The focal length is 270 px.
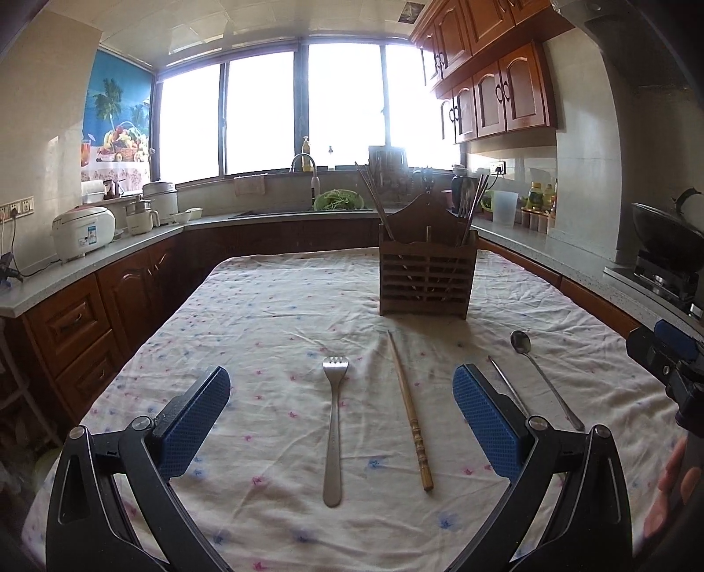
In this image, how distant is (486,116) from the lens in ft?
3.605

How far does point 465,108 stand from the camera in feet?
4.207

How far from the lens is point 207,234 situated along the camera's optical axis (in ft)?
4.496

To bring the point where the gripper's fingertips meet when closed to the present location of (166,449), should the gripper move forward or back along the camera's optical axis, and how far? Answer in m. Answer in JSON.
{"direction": "back", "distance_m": 0.074}

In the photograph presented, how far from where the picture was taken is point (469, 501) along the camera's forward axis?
0.132 m

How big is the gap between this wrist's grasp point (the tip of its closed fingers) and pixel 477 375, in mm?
66

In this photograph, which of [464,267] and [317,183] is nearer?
[464,267]

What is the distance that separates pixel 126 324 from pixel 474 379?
121.7cm

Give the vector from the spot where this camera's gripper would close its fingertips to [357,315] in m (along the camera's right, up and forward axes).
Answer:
(0.029, -0.006, 0.288)

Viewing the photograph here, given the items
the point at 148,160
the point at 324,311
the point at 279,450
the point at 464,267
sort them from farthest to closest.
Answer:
the point at 148,160 → the point at 324,311 → the point at 464,267 → the point at 279,450

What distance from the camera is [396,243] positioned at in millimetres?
377

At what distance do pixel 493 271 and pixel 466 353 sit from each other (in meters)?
0.386

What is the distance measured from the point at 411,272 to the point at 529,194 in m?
1.237

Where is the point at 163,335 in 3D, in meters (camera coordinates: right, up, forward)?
(-0.270, -0.073, 0.352)

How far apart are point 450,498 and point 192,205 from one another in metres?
2.240

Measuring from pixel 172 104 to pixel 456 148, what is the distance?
8.239 ft

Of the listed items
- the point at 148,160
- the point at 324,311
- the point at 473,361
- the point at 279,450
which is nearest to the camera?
the point at 279,450

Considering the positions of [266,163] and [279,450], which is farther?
[266,163]

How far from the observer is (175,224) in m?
1.424

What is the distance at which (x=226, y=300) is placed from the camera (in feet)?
1.579

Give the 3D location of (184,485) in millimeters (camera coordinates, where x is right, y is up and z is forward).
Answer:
(-119, -152, 143)

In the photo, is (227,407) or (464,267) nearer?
(227,407)

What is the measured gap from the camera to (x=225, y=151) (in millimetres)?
1876

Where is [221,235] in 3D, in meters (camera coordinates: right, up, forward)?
(-0.647, 0.292, 1.379)

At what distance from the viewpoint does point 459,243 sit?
0.398m

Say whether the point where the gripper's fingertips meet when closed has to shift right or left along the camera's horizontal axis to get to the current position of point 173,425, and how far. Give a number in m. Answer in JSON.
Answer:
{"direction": "left", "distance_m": 0.050}

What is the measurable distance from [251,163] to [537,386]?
2.235 meters
